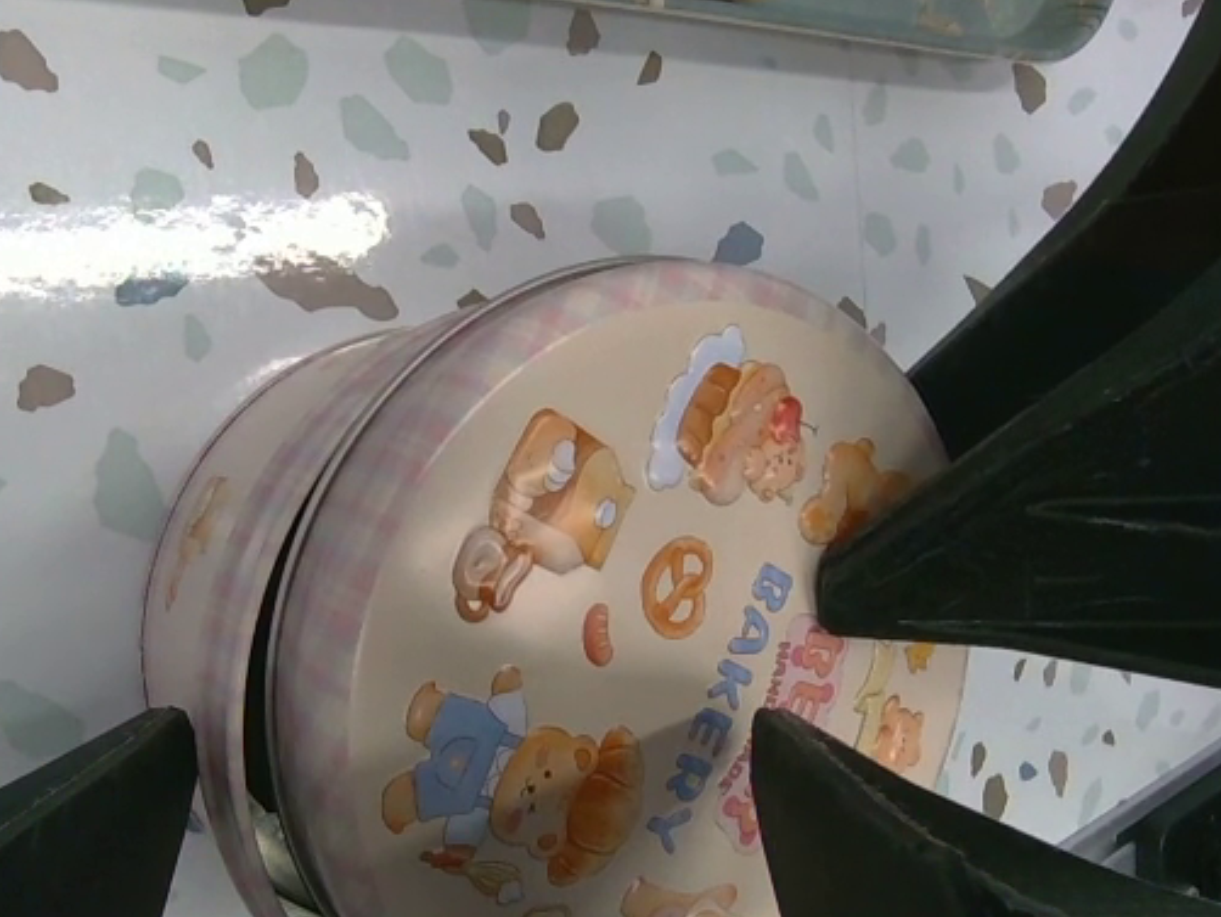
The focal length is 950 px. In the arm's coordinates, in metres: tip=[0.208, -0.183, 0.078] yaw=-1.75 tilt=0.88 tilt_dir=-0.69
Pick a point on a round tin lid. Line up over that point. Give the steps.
Round tin lid: pixel (548, 604)
Going straight down, the gripper lands at: (471, 726)
Gap right in the picture ≈ 0.004 m
Gap up in the picture ≈ 0.021 m
Picture right, in the arm's axes = (cos(yaw), sin(yaw)) = (cos(-1.75), sin(-1.75)) = (-0.178, -0.984)
Picture up, in the arm's axes = (-sin(yaw), cos(yaw)) = (0.984, -0.178)
Move = gap right * picture right + gap up * picture up = 0.004 * (-0.178, -0.984) + 0.021 * (0.984, -0.178) = (0.020, -0.008) m
Target = tip + move = (0.208, -0.183) + (0.020, -0.008) = (0.228, -0.191) m
Length of the move = sqrt(0.020^2 + (-0.008)^2) = 0.022 m
Lined up before the move (within 0.02 m)? 0.022 >= 0.02, so no
